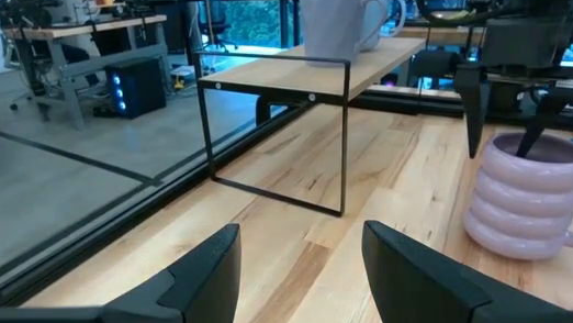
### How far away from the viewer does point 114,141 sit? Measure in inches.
Maybe 113.9 inches.

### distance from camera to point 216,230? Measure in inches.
It's 16.2 inches away.

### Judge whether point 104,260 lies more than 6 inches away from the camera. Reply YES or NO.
YES

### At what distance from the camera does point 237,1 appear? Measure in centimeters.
Roughly 466.4 centimeters from the viewpoint.

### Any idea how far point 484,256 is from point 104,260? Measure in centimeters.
I'd say 39.3 centimeters.

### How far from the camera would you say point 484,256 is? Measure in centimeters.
Point 484,256 sits about 36.2 centimeters away.

